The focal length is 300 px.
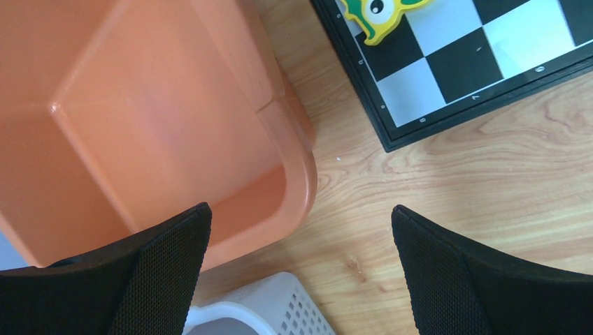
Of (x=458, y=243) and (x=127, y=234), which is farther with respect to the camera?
(x=127, y=234)

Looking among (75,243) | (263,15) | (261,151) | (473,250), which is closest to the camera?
(473,250)

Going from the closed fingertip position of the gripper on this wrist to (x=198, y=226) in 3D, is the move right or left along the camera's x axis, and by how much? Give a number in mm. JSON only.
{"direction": "left", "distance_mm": 44}

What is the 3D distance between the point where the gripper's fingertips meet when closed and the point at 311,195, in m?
0.024

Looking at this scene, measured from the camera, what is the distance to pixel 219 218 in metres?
0.275

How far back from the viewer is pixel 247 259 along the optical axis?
1.189ft

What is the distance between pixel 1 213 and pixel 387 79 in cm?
42.5

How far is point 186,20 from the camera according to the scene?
28.1 centimetres

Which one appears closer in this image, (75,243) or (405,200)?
(405,200)

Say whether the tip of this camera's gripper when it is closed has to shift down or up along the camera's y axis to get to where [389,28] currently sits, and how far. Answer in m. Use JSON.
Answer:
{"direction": "up", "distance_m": 0.107}

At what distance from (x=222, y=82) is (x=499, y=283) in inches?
10.83

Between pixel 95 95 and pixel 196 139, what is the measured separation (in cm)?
15.6

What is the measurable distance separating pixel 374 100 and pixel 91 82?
343mm

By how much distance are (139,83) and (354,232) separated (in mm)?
282

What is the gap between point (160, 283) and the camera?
0.321ft

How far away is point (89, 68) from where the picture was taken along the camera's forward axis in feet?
1.163

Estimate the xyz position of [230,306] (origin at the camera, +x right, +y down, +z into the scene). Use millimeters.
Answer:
(-56, 106, 234)

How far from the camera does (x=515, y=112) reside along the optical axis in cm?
20.6

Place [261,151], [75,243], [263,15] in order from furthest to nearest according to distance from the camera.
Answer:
[75,243], [261,151], [263,15]

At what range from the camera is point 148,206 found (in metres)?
0.398

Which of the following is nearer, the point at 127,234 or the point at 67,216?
the point at 67,216

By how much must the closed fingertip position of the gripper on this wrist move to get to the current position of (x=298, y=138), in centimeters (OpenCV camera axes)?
(-0.1, -3.6, 1.2)

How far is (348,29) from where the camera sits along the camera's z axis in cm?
21.0

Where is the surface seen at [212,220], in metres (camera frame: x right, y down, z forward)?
(-0.082, 0.047, 0.279)

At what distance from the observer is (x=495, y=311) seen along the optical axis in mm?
70

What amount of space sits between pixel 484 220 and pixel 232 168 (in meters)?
0.239

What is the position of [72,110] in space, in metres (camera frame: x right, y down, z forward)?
(-0.302, -0.079, 0.392)
